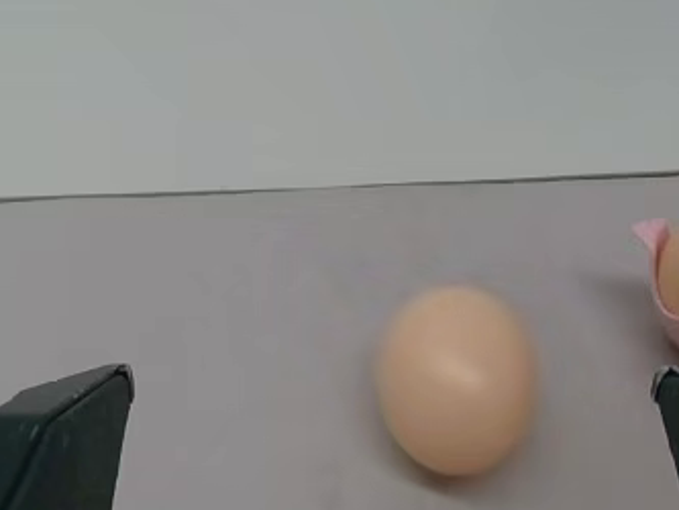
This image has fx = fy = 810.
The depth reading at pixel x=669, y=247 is 22.1 centimetres.
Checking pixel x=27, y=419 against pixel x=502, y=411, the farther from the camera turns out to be pixel x=502, y=411.
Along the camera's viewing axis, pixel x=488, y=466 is 19.0 centimetres out.
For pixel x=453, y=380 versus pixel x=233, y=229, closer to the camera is pixel x=453, y=380.
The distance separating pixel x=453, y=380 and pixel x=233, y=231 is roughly 10.3 centimetres.
